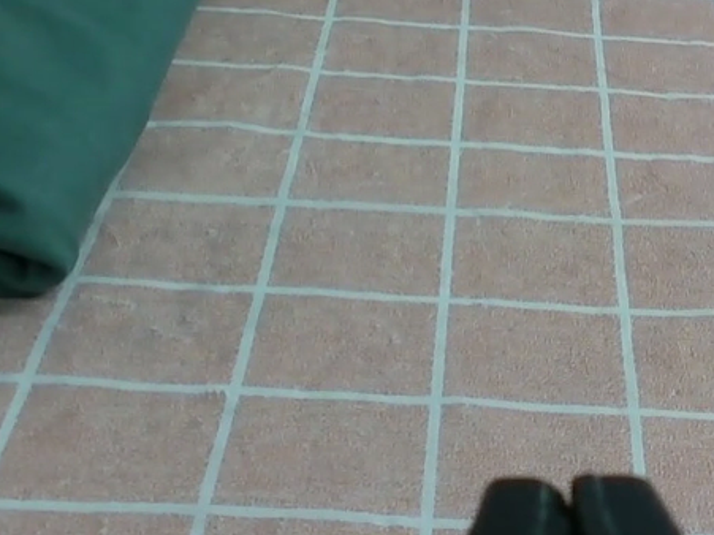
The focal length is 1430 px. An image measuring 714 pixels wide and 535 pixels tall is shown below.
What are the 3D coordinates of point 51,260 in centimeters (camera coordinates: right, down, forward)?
(-7.5, -0.2, 36.6)

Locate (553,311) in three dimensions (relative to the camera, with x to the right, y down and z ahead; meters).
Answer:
(0.052, 0.012, 0.382)

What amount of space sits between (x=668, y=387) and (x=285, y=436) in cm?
9.7

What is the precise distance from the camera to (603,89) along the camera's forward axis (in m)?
0.477

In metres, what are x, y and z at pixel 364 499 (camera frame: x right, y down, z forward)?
(0.002, 0.052, 0.327)

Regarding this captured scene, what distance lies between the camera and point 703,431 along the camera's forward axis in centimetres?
34.7

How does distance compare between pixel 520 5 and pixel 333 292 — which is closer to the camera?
pixel 333 292

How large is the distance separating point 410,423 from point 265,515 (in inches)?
1.74

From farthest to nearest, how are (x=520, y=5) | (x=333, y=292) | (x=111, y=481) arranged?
(x=520, y=5) > (x=333, y=292) > (x=111, y=481)

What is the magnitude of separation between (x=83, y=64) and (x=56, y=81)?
1.3 cm

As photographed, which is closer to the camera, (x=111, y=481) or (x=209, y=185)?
(x=111, y=481)

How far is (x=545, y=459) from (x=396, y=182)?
0.391ft

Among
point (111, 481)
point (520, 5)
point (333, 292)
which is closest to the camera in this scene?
point (111, 481)

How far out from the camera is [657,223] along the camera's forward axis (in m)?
0.416

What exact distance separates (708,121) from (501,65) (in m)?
0.074

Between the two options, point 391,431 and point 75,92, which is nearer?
point 391,431

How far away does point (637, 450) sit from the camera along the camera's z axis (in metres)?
0.341

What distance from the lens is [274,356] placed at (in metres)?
0.365

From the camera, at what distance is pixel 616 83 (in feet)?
1.580

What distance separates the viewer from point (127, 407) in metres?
0.348

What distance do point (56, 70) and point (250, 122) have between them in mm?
73

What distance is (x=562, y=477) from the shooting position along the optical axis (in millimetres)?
333

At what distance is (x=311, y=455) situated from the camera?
0.337 m
